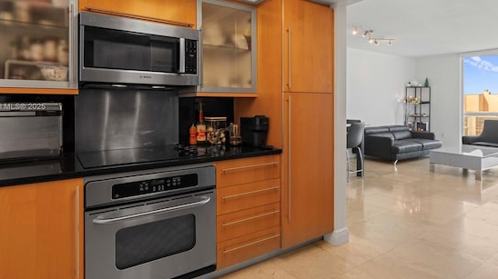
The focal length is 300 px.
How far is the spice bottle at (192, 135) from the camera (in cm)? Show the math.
Opposite edges: (193, 124), (192, 145)
Real size ~ 18.8 cm
Size in pixels = sqrt((193 - 192)**2 + (145 - 124)**2) = 21 px
Distance from the camera = focal length * real size / size in pixels = 300 * 18.8 / 21 = 268.6 cm
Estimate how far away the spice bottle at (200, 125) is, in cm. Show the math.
Opposite edges: (201, 102), (201, 143)
Real size ~ 35.9 cm
Size in pixels = 143 - 102 = 41 px
Distance from the camera = focal length * real size / size in pixels = 300 * 35.9 / 41 = 262.7 cm
